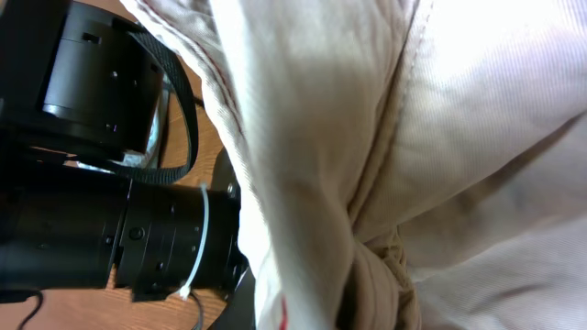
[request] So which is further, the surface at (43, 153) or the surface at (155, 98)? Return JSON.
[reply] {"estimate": "surface at (155, 98)"}
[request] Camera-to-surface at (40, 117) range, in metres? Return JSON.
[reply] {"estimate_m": 0.118}
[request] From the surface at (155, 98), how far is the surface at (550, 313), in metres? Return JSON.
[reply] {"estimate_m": 0.233}
